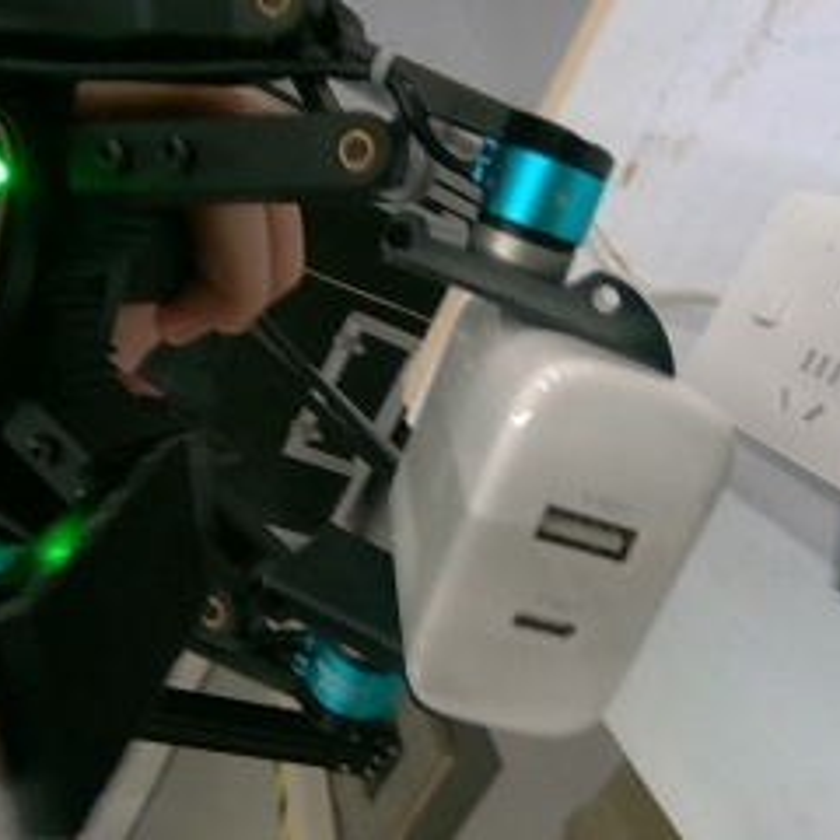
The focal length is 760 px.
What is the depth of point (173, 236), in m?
0.16
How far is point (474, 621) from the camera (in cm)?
7.6
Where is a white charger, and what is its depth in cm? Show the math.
Position in the image: (561, 477)
Edges: (458, 715), (610, 354)
Apparent size = √((610 − 458)² + (715 − 354)²) = 392 px
True size ≈ 4.0 cm
Distance from the camera = focal length × true size ÷ apparent size = 760 × 4.0 ÷ 392 = 7.8 cm
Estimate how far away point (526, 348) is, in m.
0.08
